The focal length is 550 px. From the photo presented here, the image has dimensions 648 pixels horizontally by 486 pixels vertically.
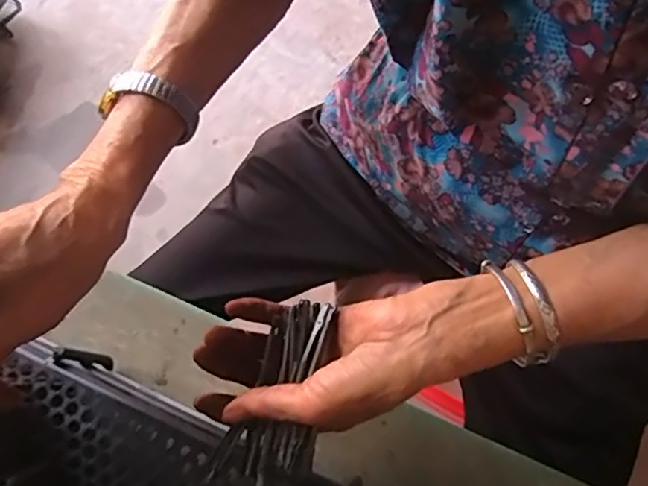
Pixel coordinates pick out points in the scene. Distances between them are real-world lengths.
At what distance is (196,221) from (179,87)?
242 millimetres

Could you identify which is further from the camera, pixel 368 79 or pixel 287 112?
pixel 287 112

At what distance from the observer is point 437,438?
421 mm

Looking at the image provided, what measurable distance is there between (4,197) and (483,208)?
110.9 cm

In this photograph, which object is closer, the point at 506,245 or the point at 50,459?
the point at 50,459

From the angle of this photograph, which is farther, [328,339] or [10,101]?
[10,101]

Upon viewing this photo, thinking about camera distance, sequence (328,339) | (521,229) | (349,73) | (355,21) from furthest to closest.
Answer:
(355,21)
(349,73)
(521,229)
(328,339)

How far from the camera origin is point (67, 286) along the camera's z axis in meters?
0.30

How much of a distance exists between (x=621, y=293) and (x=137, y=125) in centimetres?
29.7

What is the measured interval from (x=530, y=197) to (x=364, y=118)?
172 millimetres

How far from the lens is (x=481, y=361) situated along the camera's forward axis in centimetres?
29.9

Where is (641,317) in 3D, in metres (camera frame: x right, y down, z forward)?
(0.178, 0.042, 0.298)

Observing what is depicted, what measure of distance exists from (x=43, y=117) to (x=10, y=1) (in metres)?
0.30

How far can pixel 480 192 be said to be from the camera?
396mm

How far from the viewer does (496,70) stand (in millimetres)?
300

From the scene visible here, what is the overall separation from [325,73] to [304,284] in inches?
32.48

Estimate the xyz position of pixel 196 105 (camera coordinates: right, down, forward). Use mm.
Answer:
(-87, -95, 384)

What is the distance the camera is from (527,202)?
377 mm

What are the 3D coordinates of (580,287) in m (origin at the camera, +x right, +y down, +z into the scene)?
(0.144, 0.025, 0.302)

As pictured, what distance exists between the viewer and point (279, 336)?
1.182 feet

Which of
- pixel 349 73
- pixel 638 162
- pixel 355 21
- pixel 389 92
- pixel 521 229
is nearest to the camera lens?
pixel 638 162

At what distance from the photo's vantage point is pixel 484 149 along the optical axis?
34.7 centimetres

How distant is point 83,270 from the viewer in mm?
309
